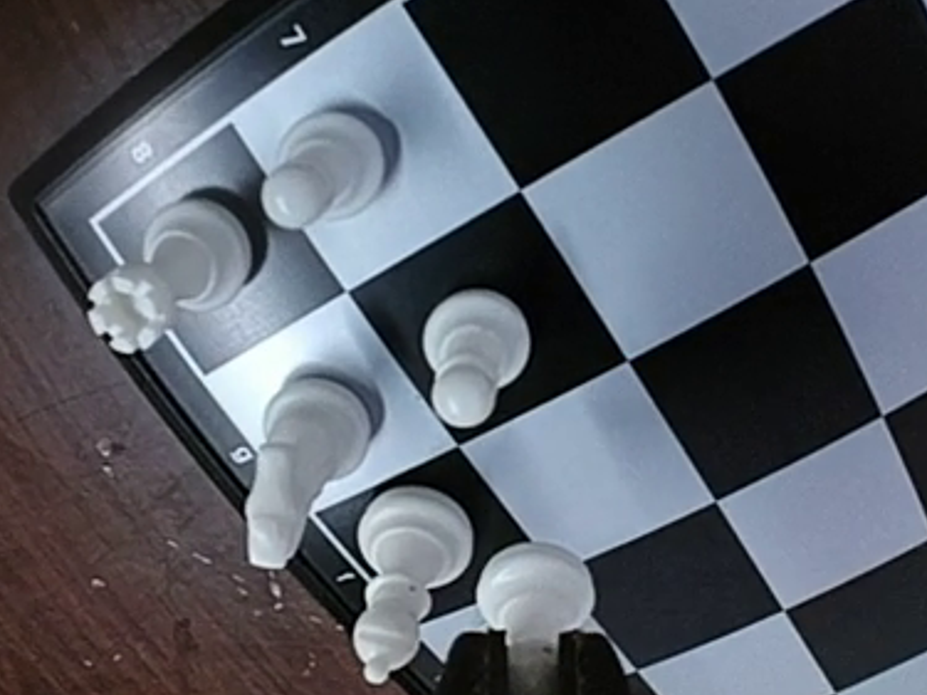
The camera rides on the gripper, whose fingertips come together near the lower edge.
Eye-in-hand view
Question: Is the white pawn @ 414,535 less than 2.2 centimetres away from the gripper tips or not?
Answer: no

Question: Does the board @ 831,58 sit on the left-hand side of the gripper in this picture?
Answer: no

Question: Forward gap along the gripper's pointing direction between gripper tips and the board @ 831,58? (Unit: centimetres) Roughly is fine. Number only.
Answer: 5

